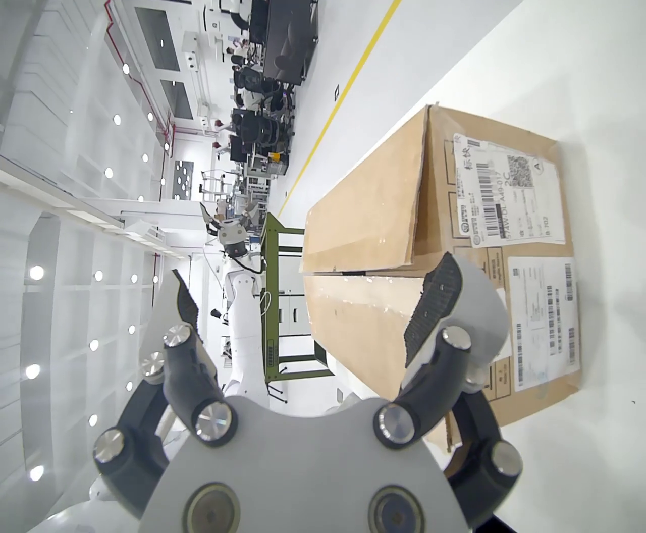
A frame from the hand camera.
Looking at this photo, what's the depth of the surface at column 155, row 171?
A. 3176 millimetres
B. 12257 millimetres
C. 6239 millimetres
C

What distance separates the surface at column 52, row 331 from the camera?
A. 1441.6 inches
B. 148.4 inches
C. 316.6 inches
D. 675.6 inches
B

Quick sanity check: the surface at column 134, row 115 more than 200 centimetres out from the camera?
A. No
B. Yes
B

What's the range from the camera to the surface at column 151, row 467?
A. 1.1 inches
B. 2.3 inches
B

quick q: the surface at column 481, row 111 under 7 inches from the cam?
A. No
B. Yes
A

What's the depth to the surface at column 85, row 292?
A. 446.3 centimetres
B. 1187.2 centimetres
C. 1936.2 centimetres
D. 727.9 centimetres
A

